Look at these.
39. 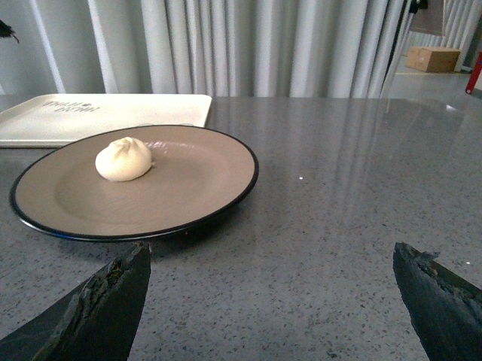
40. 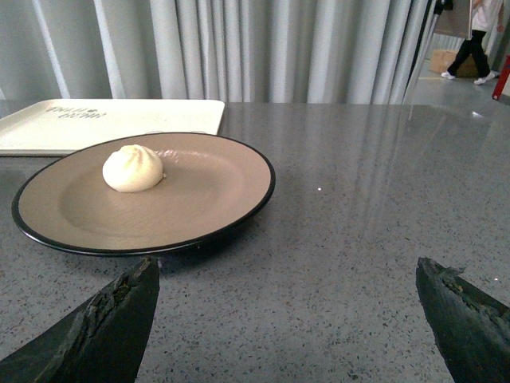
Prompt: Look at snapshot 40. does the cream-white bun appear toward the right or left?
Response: left

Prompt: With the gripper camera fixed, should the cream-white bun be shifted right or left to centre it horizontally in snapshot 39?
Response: right

